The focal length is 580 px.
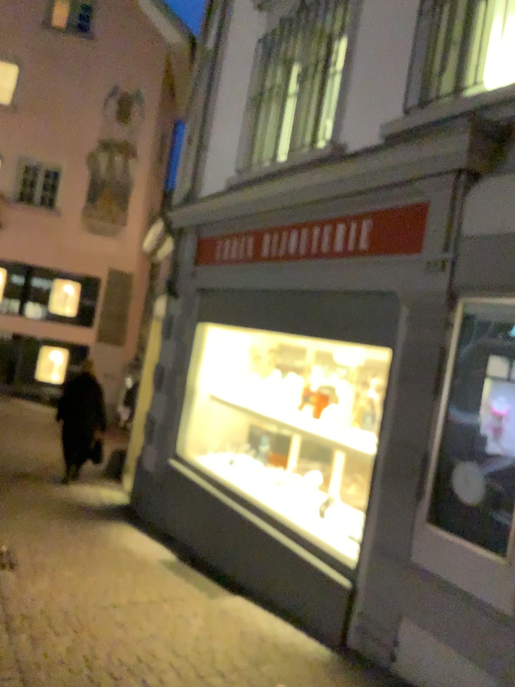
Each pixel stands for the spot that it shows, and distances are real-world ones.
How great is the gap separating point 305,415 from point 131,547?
5.80ft

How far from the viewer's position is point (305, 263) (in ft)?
13.3

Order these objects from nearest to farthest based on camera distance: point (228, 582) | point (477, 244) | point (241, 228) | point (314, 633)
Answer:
1. point (477, 244)
2. point (314, 633)
3. point (228, 582)
4. point (241, 228)

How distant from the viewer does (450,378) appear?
113 inches

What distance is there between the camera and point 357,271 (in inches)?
141

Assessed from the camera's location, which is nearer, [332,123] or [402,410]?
[402,410]

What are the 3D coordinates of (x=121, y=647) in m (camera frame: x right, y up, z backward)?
(-0.66, -1.50, -2.80)

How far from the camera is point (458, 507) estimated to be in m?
2.74

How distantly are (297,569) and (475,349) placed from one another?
177 centimetres

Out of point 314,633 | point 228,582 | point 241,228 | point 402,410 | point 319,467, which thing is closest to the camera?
point 402,410

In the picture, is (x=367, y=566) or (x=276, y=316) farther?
(x=276, y=316)

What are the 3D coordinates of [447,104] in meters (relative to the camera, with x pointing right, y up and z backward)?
(0.97, 1.17, -2.93)

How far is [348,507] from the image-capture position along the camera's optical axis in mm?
4160

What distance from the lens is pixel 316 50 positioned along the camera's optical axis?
4.38m

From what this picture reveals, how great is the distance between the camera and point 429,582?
276 cm

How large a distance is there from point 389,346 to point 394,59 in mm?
1787

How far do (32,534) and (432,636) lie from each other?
10.2 ft

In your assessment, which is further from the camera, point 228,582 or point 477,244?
point 228,582

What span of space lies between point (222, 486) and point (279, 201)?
2.37 metres

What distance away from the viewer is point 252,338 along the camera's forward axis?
4629 millimetres

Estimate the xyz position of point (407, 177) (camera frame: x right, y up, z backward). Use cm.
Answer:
(82, 86, -314)

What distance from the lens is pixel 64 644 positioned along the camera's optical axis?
2812 millimetres

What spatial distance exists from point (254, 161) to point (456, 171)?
2116 mm
